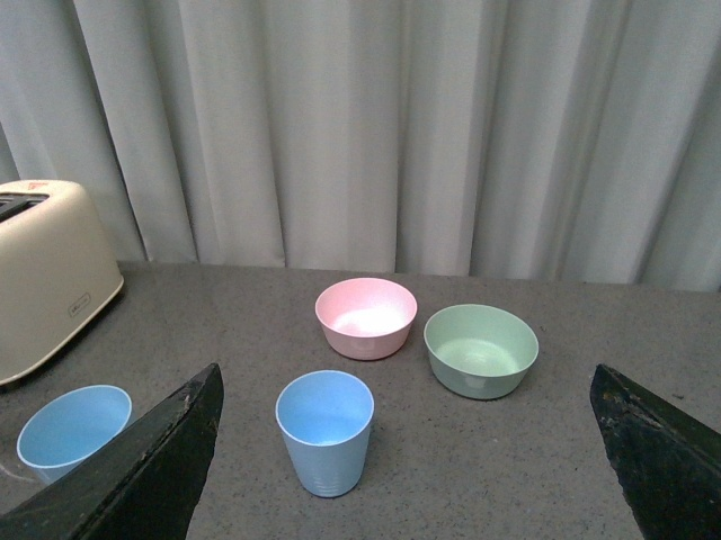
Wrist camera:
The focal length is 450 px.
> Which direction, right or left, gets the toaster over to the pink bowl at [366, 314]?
Right
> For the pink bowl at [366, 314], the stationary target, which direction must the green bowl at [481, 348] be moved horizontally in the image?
Left
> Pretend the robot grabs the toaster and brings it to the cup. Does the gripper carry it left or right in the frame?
Right
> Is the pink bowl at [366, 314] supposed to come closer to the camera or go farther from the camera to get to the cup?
Closer
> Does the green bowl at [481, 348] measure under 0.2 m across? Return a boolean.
True
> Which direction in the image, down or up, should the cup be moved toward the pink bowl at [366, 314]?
Up
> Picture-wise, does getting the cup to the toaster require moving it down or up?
Up
